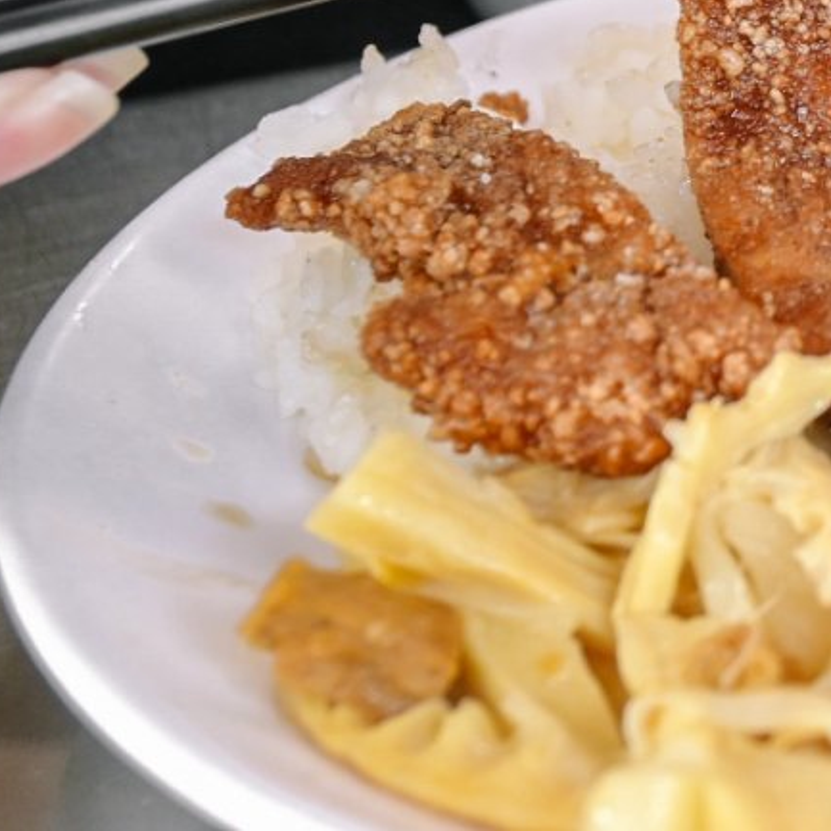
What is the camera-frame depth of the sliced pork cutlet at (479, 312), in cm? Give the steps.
Edges: (347, 142), (664, 458)
True size across the view: about 5.0 cm
Apparent size = sqrt((664 - 347)^2 + (458 - 142)^2) = 448 px
Focal length: about 4370 px
Distance = focal length * true size / apparent size = 4370 * 5.0 / 448 = 48.8 cm
